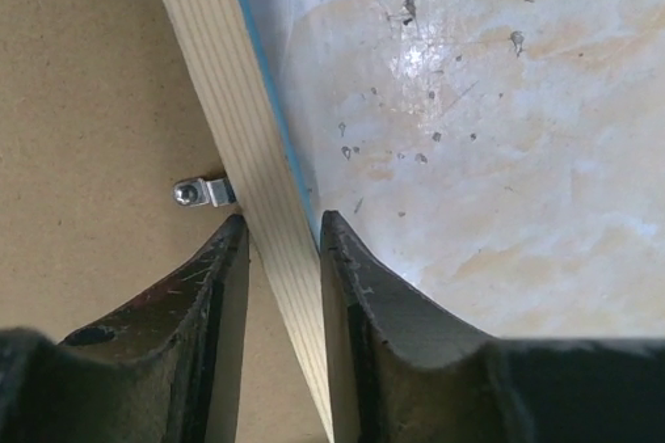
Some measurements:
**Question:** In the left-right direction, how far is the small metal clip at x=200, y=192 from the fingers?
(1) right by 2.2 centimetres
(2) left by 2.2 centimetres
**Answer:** (2)

